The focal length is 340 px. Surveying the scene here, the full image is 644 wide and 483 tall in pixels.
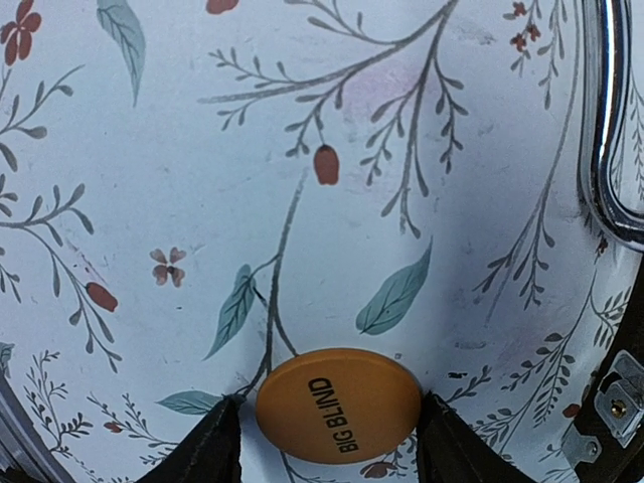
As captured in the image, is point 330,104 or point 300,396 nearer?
point 330,104

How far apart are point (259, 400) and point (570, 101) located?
0.375 feet

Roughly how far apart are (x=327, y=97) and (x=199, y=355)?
0.073 m

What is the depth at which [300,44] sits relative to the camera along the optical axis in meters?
0.062

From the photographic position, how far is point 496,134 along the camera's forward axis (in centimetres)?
6.7

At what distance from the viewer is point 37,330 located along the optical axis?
3.36 inches

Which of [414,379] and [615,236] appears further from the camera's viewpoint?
[414,379]

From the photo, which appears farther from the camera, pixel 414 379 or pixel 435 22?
pixel 414 379

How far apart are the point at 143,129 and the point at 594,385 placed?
16.4 centimetres

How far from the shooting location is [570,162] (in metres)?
0.069

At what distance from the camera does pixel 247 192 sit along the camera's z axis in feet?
0.236

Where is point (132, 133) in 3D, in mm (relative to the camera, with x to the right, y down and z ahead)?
(-43, -24, 67)

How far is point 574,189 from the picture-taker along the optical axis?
0.234 feet

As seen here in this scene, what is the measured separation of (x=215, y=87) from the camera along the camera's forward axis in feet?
0.211

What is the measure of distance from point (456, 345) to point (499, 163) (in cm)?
4.9

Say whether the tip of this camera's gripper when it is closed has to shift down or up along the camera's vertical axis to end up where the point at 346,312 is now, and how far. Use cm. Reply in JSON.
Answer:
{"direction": "up", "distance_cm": 3.5}

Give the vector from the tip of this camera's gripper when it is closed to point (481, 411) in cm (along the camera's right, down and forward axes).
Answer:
(5.1, 0.4, 0.2)

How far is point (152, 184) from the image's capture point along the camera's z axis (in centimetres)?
7.1

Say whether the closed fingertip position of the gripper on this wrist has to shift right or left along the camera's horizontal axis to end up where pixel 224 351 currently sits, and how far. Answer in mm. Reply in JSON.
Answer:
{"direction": "left", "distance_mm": 28}

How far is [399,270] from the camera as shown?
0.078 meters

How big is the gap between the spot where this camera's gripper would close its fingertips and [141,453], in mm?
81

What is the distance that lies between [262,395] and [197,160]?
0.210 ft

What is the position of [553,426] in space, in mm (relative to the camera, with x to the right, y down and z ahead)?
(92, 75, 101)

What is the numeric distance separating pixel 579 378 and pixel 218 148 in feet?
0.448

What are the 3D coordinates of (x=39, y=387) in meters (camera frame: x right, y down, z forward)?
(-0.113, 0.059, 0.095)
